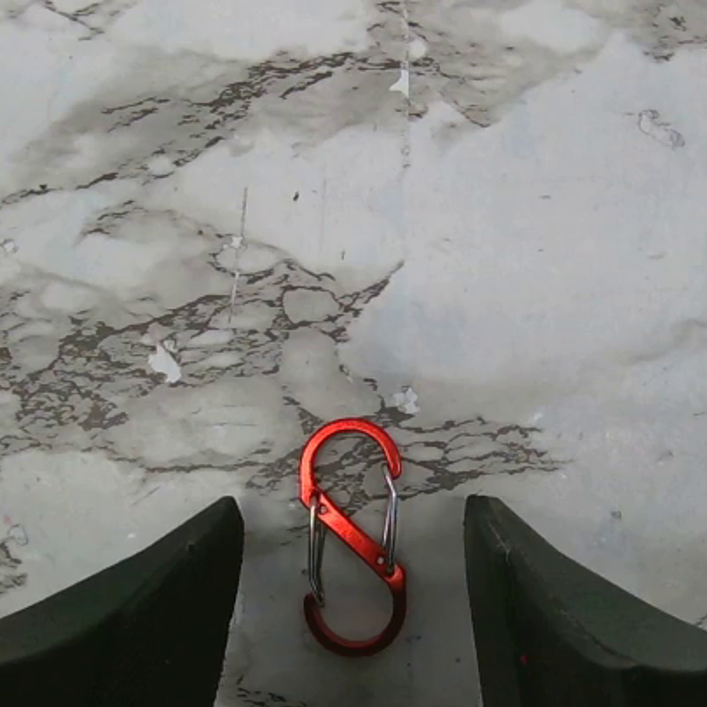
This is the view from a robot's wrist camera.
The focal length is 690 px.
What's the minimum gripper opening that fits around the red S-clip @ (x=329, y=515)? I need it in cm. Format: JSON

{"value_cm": 1.9}

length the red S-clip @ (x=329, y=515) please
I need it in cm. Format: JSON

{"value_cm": 5.2}

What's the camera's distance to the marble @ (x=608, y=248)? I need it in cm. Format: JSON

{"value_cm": 15.8}

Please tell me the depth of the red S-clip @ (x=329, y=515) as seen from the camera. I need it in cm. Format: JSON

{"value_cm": 15.2}

